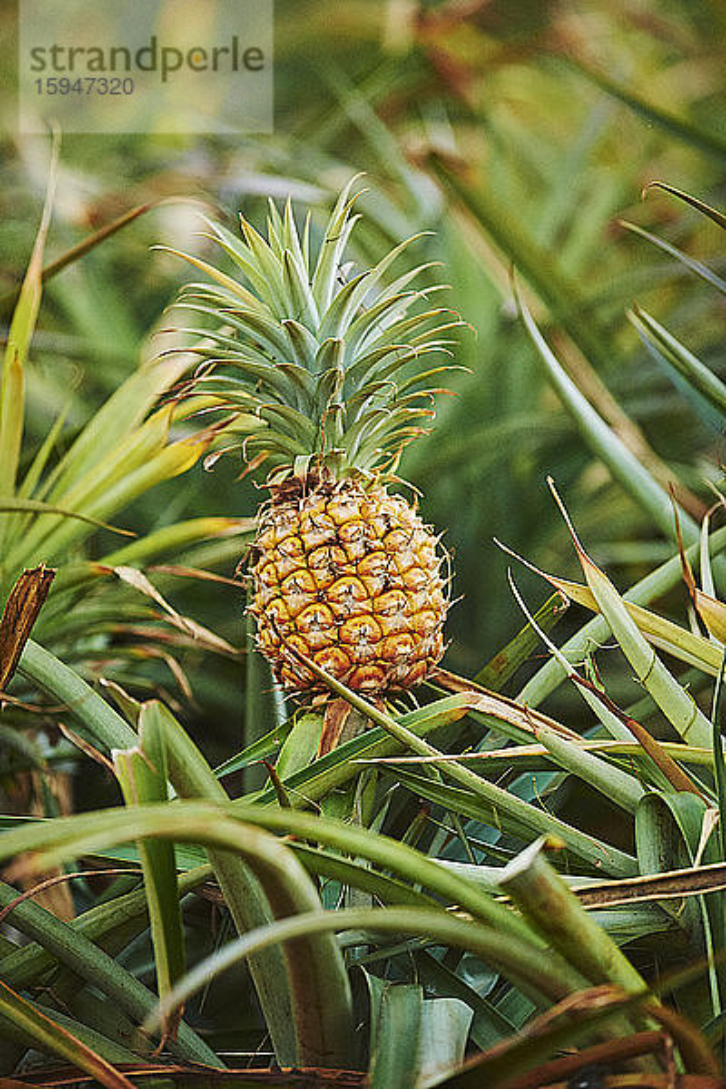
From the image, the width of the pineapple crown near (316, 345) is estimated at 179 mm.
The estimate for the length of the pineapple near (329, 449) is 295 mm.
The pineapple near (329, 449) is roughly 105 mm across.
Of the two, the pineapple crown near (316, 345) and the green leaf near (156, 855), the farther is the pineapple crown.
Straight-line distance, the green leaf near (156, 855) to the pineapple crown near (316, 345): 328 mm.
